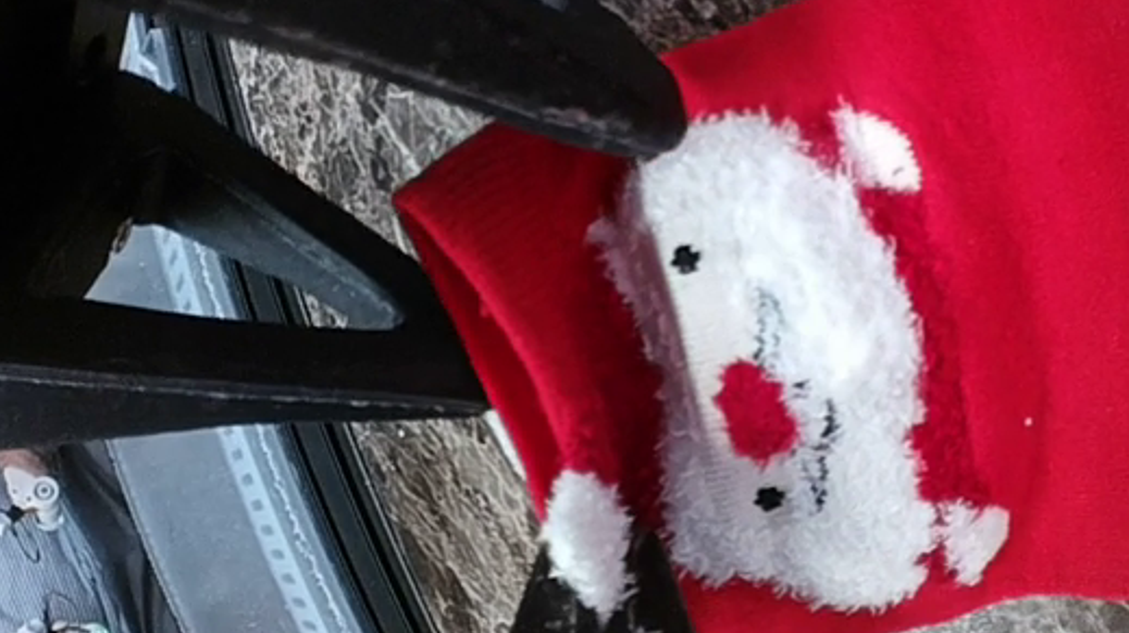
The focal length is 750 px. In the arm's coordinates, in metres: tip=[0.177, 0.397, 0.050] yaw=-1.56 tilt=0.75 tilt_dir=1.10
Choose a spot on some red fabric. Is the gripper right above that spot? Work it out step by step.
Red fabric: at (1093, 70)
Spot straight below the gripper: (672, 529)
Gap right in the picture ≈ 0.040 m
Gap up in the picture ≈ 0.058 m
Picture right, in the arm's axes = (cos(yaw), sin(yaw)) = (cos(-1.56), sin(-1.56)) = (0.011, -1.000)
Picture up, in the arm's axes = (-sin(yaw), cos(yaw)) = (1.000, 0.011)
Move = gap right × picture right + gap up × picture up = 0.040 × (0.011, -1.000) + 0.058 × (1.000, 0.011) = (0.058, -0.039) m
New position = tip + move = (0.177, 0.397) + (0.058, -0.039) = (0.235, 0.358) m
Length of the move = √(0.058² + (-0.039)²) = 0.070 m
Lined up (within 0.02 m)? 0.070 ≥ 0.02, so no
